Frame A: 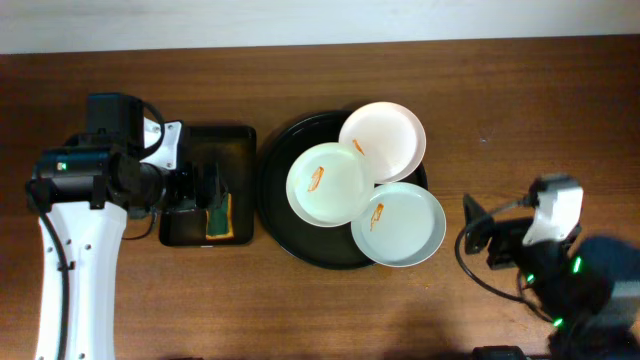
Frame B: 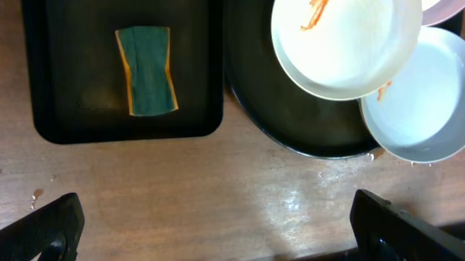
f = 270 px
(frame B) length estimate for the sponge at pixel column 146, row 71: 3.6 inches.
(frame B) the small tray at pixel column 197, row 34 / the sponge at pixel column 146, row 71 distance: 3.0 inches.
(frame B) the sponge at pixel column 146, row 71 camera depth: 11.1 inches.
